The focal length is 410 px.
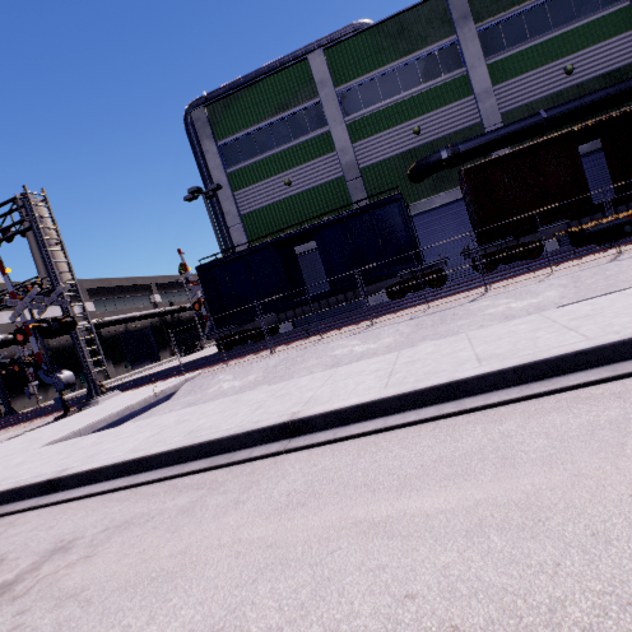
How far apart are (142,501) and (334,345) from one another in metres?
8.86

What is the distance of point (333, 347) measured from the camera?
43.5ft

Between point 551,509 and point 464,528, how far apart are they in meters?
0.54

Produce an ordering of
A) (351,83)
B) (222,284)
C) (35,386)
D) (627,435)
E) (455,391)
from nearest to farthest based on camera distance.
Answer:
(627,435) < (455,391) < (222,284) < (351,83) < (35,386)

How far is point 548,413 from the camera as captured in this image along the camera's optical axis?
12.0 ft

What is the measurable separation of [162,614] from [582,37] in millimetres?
27583

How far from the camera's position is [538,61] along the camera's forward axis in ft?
67.1

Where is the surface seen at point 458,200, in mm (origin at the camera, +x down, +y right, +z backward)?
(-6587, 8152, -22742)

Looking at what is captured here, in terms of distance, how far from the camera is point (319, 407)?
543 centimetres

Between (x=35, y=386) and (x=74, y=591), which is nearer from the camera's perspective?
(x=74, y=591)

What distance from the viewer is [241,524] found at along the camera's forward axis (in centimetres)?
359

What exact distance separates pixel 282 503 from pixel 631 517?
263cm

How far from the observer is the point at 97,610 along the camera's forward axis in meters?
3.05

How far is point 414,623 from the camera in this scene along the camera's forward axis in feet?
6.46

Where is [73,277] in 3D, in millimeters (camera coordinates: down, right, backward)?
(-1648, -10166, -17940)

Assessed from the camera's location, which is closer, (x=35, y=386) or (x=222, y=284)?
(x=222, y=284)

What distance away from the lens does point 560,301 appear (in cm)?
969

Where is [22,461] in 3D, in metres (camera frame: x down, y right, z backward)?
(3.11, -6.23, -9.15)

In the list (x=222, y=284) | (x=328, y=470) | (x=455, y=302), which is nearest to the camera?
(x=328, y=470)

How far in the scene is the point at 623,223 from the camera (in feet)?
25.5

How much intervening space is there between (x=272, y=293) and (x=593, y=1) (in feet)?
71.6

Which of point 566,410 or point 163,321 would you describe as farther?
point 163,321

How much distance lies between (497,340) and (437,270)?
43.2 feet
